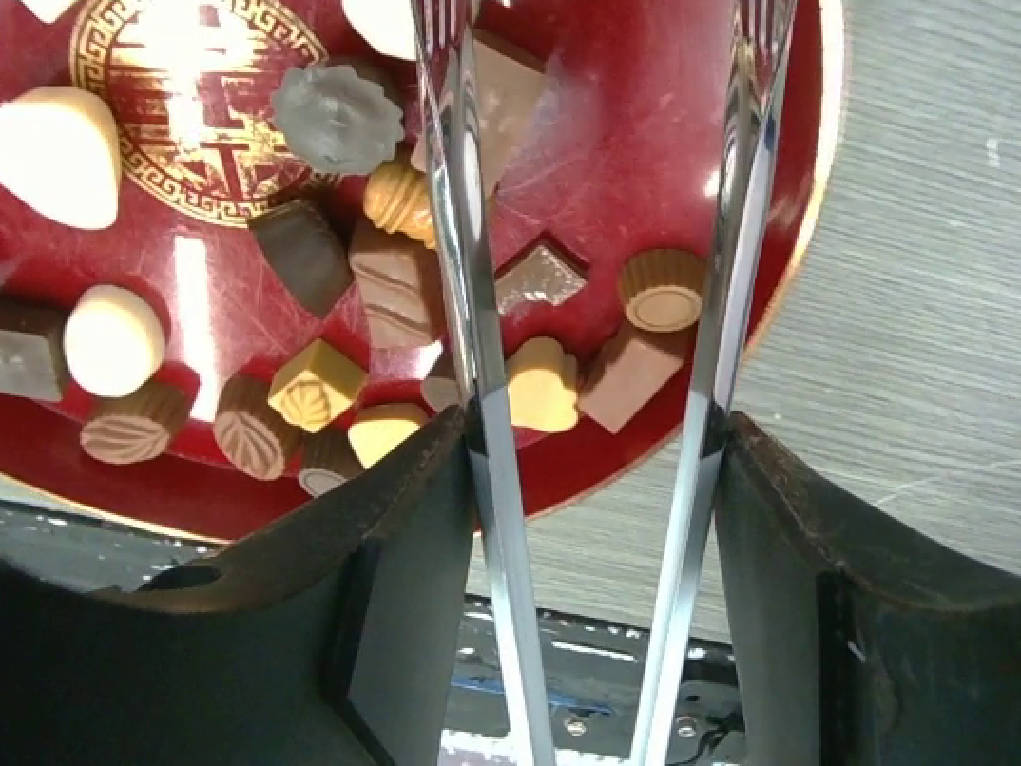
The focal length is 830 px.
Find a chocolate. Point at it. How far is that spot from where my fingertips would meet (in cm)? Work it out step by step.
Where the fingertips would meet: pixel (591, 420), depth: about 14.9 cm
Chocolate: pixel (4, 333), depth: about 23.5 cm
Forward = object depth - fingertip depth = 23.5 - 14.9 = 8.6 cm
Right of the fingertips: about -17.1 cm
Down from the fingertips: about -1.4 cm
Total distance = sqrt(forward^2 + right^2 + down^2) = sqrt(8.6^2 + (-17.1)^2 + (-1.4)^2) = 19.2 cm
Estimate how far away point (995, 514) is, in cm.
30.0
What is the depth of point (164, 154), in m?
0.217
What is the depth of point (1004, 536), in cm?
30.8
